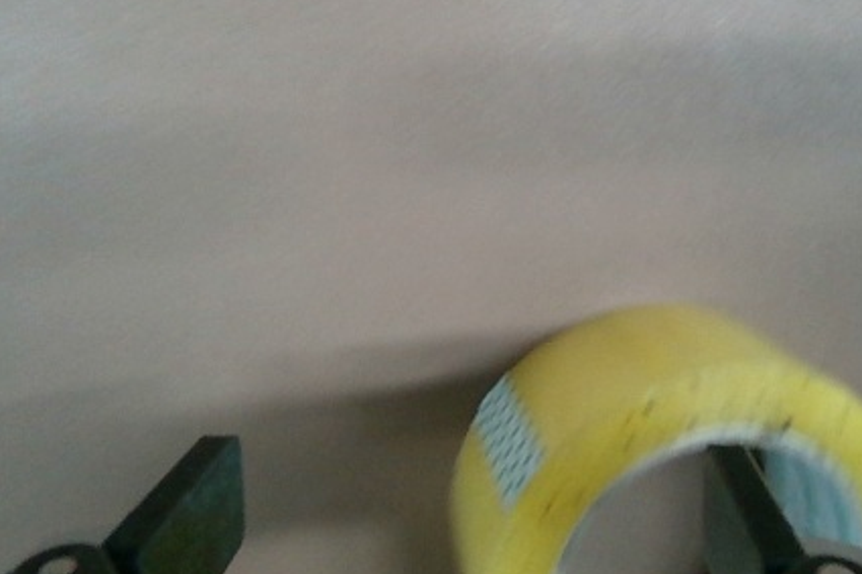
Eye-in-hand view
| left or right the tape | right |
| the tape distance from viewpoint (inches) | 6.5 |
